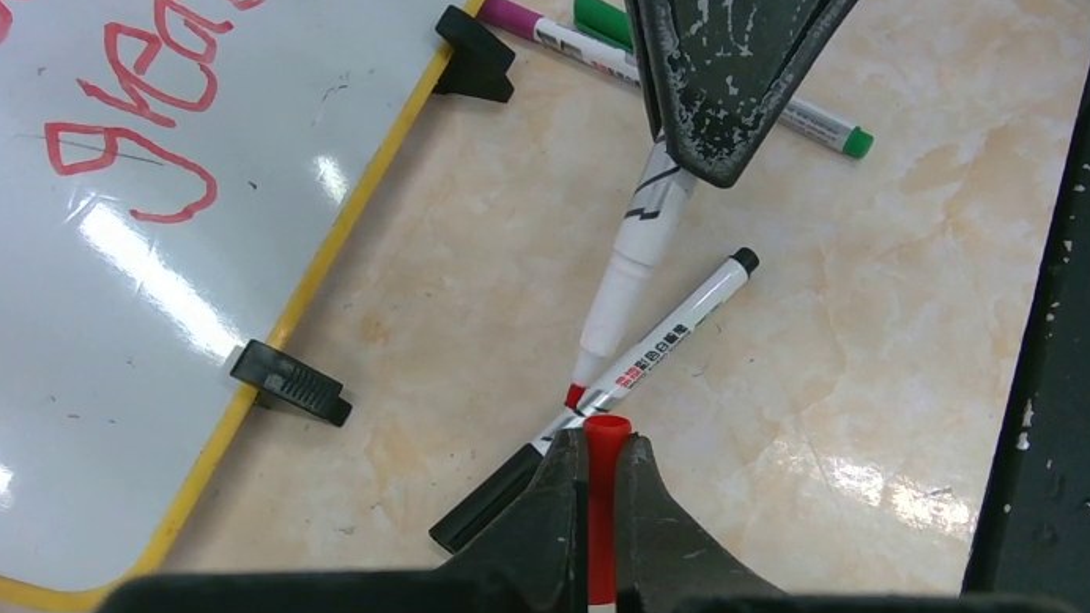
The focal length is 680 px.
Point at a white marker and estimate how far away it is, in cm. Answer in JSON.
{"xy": [726, 286], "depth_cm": 23.1}
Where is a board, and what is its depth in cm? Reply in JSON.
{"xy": [161, 125], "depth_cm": 20.7}
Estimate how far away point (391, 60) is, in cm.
25.5
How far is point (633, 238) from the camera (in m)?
0.128
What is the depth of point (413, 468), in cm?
22.5
